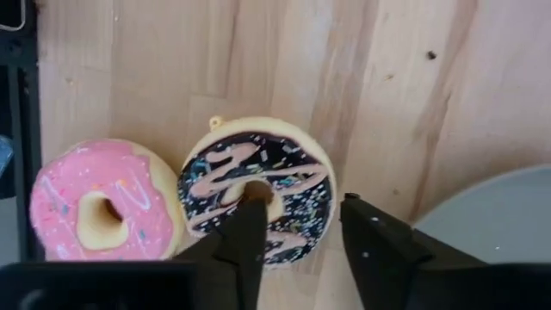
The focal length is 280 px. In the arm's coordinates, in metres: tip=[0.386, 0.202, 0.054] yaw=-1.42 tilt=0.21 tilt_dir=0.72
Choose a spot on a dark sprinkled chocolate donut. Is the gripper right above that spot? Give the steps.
Dark sprinkled chocolate donut: pixel (251, 156)
Where the gripper would land: (305, 184)
Gap right in the image ≈ -0.025 m
Gap up in the image ≈ 0.013 m
Image right, in the arm's axes = (cos(yaw), sin(yaw)) = (cos(-1.42), sin(-1.42)) = (0.150, -0.989)
Image up, in the arm's axes = (-sin(yaw), cos(yaw)) = (0.989, 0.150)
Move = gap right * image right + gap up * image up = -0.025 * (0.150, -0.989) + 0.013 * (0.989, 0.150) = (0.009, 0.027) m
Goal = tip + move = (0.386, 0.202) + (0.009, 0.027) = (0.395, 0.229) m
Distance to move = sqrt(0.009^2 + 0.027^2) = 0.028 m
Lined up (within 0.02 m)? 0.028 >= 0.02, so no
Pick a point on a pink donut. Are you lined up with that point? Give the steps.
Pink donut: pixel (108, 176)
Where the gripper would land: (305, 184)
Gap right in the image ≈ -0.101 m
Gap up in the image ≈ 0.001 m
Image right, in the arm's axes = (cos(yaw), sin(yaw)) = (cos(-1.42), sin(-1.42)) = (0.150, -0.989)
Image up, in the arm's axes = (-sin(yaw), cos(yaw)) = (0.989, 0.150)
Move = gap right * image right + gap up * image up = -0.101 * (0.150, -0.989) + 0.001 * (0.989, 0.150) = (-0.014, 0.100) m
Goal = tip + move = (0.386, 0.202) + (-0.014, 0.100) = (0.372, 0.302) m
Distance to move = sqrt((-0.014)^2 + 0.100^2) = 0.101 m
Lined up (within 0.02 m)? 0.101 >= 0.02, so no
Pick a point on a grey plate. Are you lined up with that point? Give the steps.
Grey plate: pixel (491, 222)
Where the gripper would land: (305, 184)
Gap right in the image ≈ 0.103 m
Gap up in the image ≈ -0.027 m
Image right, in the arm's axes = (cos(yaw), sin(yaw)) = (cos(-1.42), sin(-1.42)) = (0.150, -0.989)
Image up, in the arm's axes = (-sin(yaw), cos(yaw)) = (0.989, 0.150)
Move = gap right * image right + gap up * image up = 0.103 * (0.150, -0.989) + (-0.027) * (0.989, 0.150) = (-0.011, -0.106) m
Goal = tip + move = (0.386, 0.202) + (-0.011, -0.106) = (0.375, 0.096) m
Distance to move = sqrt((-0.011)^2 + (-0.106)^2) = 0.107 m
Lined up (within 0.02 m)? 0.107 >= 0.02, so no
